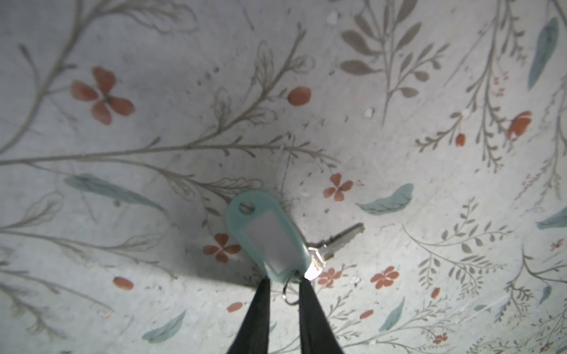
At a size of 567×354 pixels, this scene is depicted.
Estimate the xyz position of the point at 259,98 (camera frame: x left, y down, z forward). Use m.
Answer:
(0.008, -0.024, 0.065)

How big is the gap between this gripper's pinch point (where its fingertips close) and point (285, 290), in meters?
0.009

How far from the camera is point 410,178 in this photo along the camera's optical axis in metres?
0.09

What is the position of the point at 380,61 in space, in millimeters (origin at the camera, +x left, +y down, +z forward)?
(-33, -37, 68)

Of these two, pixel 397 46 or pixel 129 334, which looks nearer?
pixel 397 46

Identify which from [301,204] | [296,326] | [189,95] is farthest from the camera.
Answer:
[296,326]

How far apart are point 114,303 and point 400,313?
6.39 inches

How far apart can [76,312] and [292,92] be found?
0.12 metres

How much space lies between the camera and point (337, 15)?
6.0 centimetres

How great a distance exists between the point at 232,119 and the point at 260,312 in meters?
0.07

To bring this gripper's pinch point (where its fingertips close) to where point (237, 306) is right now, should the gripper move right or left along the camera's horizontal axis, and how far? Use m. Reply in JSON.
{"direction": "left", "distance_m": 0.022}

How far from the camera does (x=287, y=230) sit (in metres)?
0.09

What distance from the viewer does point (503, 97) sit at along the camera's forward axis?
0.08 meters

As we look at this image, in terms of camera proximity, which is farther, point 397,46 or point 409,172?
point 409,172

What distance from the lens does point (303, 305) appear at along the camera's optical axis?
0.08 meters

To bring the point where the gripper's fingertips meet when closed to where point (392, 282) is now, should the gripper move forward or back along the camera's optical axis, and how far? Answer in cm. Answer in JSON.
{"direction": "forward", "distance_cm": 2.4}

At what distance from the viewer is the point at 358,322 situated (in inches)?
5.01

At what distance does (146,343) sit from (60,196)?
7.9cm

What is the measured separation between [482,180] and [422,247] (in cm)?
4.3

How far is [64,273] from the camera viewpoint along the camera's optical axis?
0.248 feet

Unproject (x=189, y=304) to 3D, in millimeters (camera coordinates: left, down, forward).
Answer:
(45, 57, 94)

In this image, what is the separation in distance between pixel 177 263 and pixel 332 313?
0.09m

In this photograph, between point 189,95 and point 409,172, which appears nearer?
point 189,95

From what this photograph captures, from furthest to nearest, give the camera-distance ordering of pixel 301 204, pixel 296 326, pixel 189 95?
pixel 296 326, pixel 301 204, pixel 189 95

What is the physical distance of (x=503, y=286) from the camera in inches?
5.73

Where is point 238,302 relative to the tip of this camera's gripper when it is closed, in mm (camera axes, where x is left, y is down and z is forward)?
(22, 8, 5)

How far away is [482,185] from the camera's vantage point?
101 millimetres
